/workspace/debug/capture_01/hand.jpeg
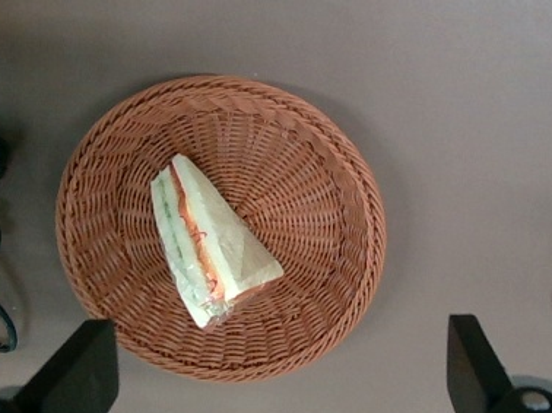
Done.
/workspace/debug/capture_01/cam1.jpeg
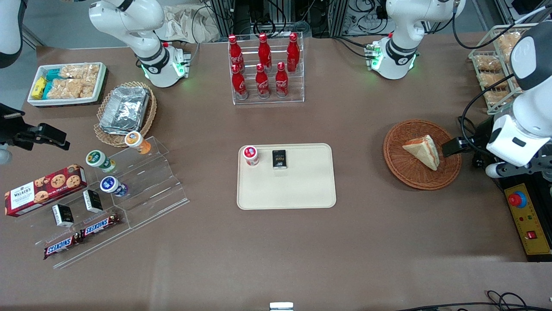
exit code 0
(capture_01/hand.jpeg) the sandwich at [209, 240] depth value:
463 mm
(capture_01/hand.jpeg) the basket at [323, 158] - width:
292 mm
